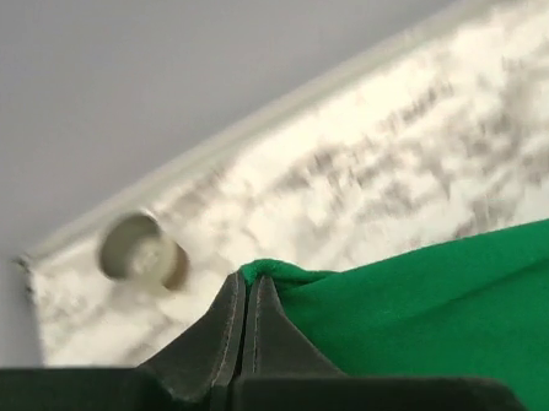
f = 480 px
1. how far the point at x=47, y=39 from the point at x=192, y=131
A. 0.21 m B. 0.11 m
A.
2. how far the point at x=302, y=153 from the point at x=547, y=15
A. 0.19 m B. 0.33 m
B.
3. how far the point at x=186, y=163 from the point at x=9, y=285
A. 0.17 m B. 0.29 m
B.
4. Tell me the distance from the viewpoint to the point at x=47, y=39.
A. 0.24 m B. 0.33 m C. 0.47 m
C.
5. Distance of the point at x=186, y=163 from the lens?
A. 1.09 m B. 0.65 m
B.
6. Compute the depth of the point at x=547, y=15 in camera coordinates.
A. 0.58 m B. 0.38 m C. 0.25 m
A.
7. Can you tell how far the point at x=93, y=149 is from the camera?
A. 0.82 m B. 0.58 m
B.
